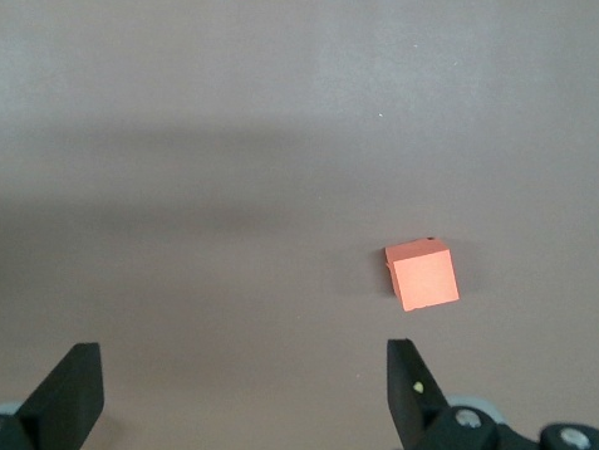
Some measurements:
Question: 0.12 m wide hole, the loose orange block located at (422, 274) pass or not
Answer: yes

